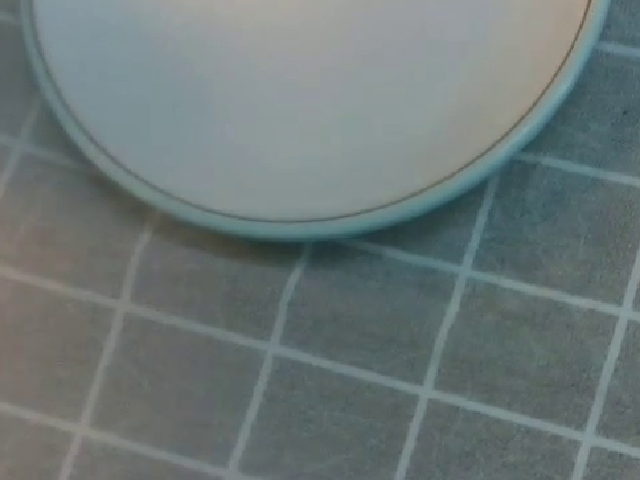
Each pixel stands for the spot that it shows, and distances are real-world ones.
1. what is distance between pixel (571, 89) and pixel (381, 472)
about 12.2 centimeters
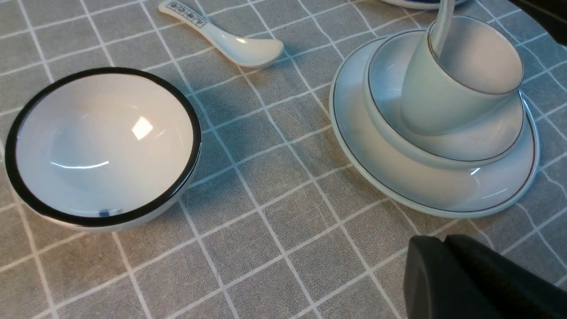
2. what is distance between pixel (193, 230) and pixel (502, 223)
about 23.9 centimeters
